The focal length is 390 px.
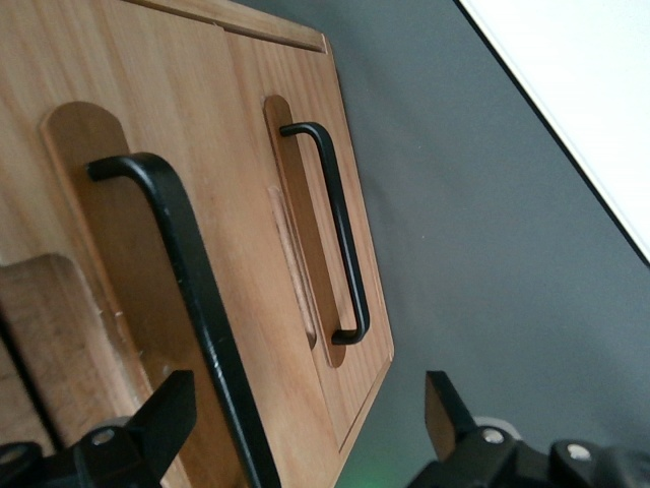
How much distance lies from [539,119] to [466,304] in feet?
0.607

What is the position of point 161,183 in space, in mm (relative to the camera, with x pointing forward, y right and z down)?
(132, -57, -21)

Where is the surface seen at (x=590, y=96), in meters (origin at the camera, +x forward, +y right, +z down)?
(0.298, 0.201, -0.114)

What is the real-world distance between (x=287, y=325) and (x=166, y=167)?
0.144 metres

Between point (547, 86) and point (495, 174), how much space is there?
0.078 meters

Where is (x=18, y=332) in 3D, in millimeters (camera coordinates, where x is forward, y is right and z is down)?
(121, -97, 28)

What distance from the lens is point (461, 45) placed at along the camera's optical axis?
32.3 centimetres

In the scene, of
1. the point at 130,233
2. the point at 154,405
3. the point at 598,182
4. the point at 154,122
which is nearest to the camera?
the point at 154,405

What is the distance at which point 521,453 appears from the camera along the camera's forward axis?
93 millimetres

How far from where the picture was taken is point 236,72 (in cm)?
22.6

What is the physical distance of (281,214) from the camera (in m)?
0.258

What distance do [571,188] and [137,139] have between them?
1.071 feet

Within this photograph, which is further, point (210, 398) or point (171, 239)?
point (210, 398)

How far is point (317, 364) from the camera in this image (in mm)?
288

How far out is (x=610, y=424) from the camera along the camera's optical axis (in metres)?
0.378

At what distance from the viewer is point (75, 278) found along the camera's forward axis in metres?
0.136

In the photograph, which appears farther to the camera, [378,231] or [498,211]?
[378,231]

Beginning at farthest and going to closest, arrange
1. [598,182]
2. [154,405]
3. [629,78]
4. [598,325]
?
[598,325], [598,182], [629,78], [154,405]

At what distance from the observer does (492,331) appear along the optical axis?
15.62 inches

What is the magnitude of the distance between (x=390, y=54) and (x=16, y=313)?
33.4cm

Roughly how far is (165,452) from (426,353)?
0.362 m

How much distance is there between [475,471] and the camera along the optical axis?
7.9cm
